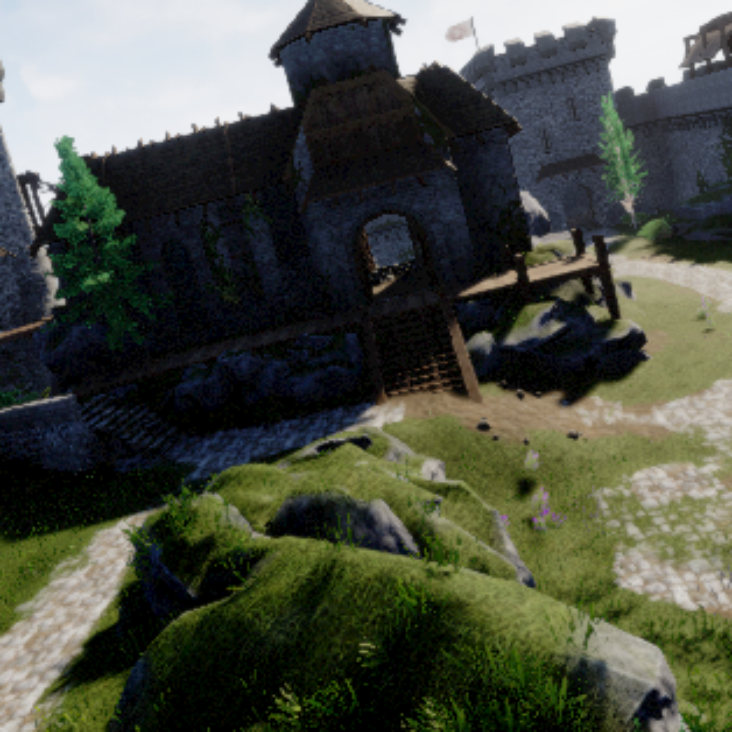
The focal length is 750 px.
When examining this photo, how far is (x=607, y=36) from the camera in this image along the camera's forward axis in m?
59.2

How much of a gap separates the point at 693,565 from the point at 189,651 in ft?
34.1

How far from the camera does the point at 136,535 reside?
1384cm

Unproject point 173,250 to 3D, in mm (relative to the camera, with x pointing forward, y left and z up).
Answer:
(33439, 8794, 5382)

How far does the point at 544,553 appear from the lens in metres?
17.9

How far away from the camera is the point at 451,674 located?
9775mm

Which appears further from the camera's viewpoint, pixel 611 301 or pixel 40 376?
pixel 40 376

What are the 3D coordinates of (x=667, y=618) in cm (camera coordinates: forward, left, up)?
(1434, -545, -446)

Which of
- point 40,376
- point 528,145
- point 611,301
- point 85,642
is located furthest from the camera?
point 528,145

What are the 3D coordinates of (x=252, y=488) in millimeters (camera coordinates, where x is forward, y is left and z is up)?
(18238, 2709, -2791)

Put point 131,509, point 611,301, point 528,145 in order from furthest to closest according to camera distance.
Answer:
point 528,145, point 611,301, point 131,509

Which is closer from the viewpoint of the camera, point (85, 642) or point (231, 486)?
point (85, 642)

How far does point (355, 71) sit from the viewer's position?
1228 inches

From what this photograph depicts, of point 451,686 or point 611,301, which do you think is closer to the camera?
point 451,686

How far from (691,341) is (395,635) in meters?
22.3

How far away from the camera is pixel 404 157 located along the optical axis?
28.7 metres

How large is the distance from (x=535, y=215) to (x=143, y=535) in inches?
1232

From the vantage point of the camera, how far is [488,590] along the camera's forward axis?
35.3 feet

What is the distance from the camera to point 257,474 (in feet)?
61.3

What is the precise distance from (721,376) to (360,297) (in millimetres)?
13409

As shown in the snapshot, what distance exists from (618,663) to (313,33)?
28.4m

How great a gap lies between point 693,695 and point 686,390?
14026mm

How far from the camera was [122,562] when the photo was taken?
691 inches
